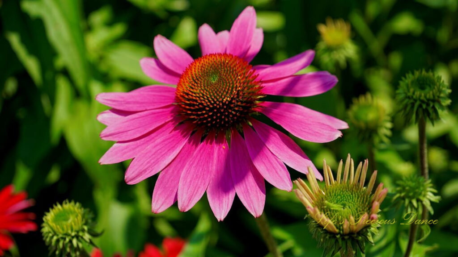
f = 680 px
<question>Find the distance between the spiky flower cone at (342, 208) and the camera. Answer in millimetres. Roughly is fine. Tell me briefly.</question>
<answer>Roughly 252mm from the viewpoint.</answer>
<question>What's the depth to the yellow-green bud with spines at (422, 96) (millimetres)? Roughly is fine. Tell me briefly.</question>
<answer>Somewhere near 298mm.</answer>
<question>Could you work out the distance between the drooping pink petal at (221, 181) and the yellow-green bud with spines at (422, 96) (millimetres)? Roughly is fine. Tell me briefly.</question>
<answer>approx 97mm</answer>
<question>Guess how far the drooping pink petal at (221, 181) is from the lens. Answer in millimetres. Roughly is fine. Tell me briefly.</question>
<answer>Around 283mm.</answer>
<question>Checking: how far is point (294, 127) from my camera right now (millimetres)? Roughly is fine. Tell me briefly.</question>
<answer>296mm or so.</answer>
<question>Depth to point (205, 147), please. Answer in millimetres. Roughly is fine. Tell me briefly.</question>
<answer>I'd estimate 300mm.</answer>
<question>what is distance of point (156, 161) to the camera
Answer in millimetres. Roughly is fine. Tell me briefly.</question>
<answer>The depth is 291mm.</answer>
